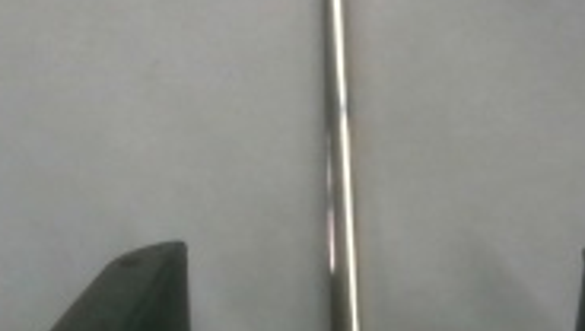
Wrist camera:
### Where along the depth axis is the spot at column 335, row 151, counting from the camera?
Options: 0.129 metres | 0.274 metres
0.129 metres

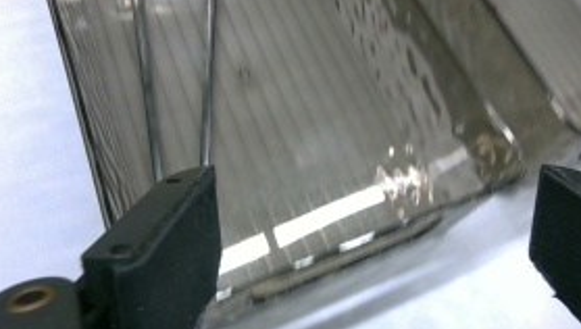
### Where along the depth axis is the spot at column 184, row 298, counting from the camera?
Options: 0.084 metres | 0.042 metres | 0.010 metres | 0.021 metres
0.084 metres

